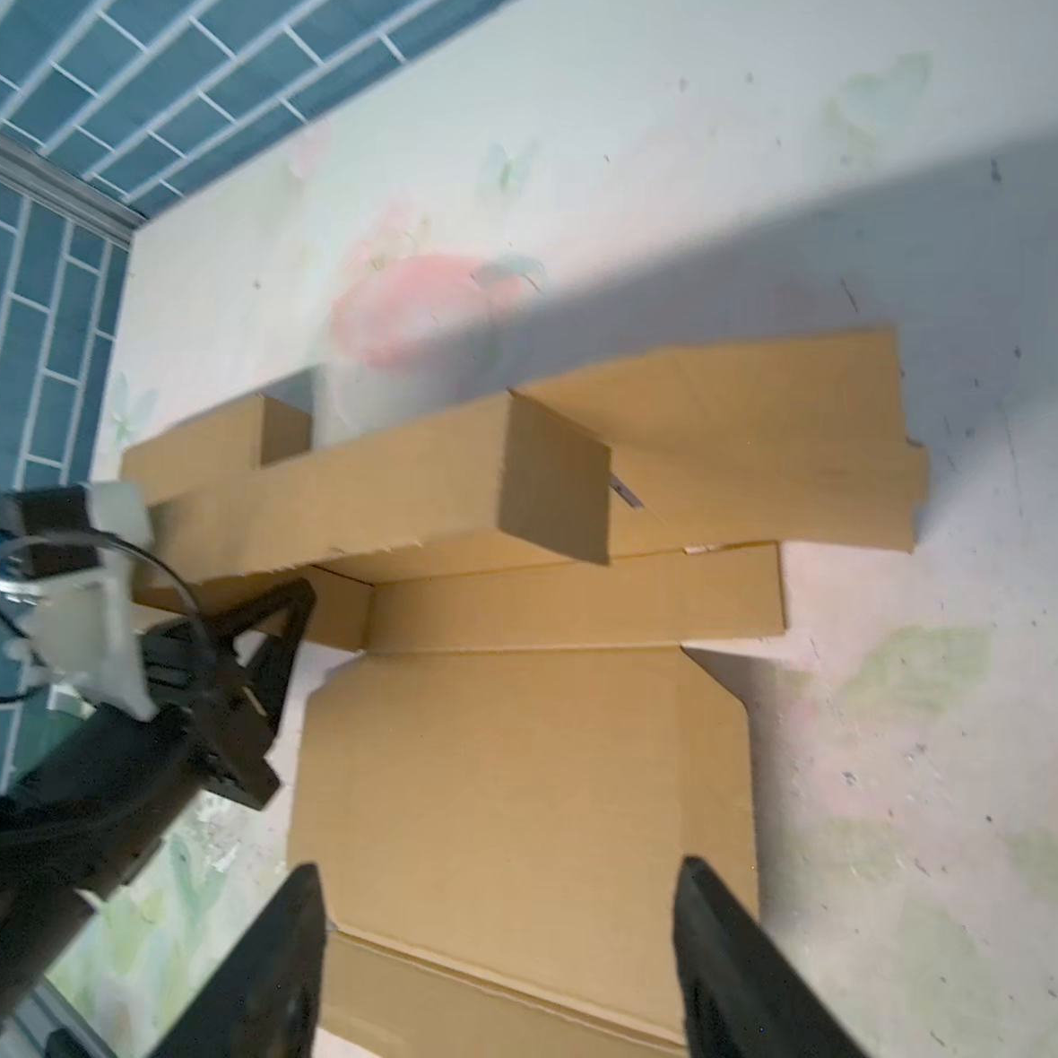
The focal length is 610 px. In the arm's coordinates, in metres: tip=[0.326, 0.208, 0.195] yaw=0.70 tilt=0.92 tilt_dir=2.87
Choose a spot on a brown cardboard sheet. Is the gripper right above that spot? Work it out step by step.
Brown cardboard sheet: pixel (674, 596)
Where the gripper would land: (755, 783)
Offset right in the image ≈ -0.025 m
Offset up in the image ≈ 0.071 m
Image right, in the arm's axes = (cos(yaw), sin(yaw)) = (cos(0.70), sin(0.70)) = (0.765, 0.644)
Image up, in the arm's axes = (-sin(yaw), cos(yaw)) = (-0.644, 0.765)
Move = offset right × image right + offset up × image up = -0.025 × (0.765, 0.644) + 0.071 × (-0.644, 0.765) = (-0.065, 0.038) m
New position = tip + move = (0.326, 0.208) + (-0.065, 0.038) = (0.261, 0.246) m
Length of the move = √((-0.065)² + 0.038²) = 0.075 m
Lined up (within 0.02 m)? 0.075 ≥ 0.02, so no
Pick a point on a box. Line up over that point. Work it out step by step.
Box: pixel (513, 791)
Where the gripper would land: (755, 783)
Offset right in the image ≈ -0.108 m
Offset up in the image ≈ -0.009 m
Image right, in the arm's axes = (cos(yaw), sin(yaw)) = (cos(0.70), sin(0.70)) = (0.765, 0.644)
Image up, in the arm's axes = (-sin(yaw), cos(yaw)) = (-0.644, 0.765)
Move = offset right × image right + offset up × image up = -0.108 × (0.765, 0.644) + (-0.009) × (-0.644, 0.765) = (-0.077, -0.076) m
New position = tip + move = (0.326, 0.208) + (-0.077, -0.076) = (0.249, 0.132) m
Length of the move = √((-0.077)² + (-0.076)²) = 0.108 m
Lined up already (within 0.02 m)? 0.108 ≥ 0.02, so no
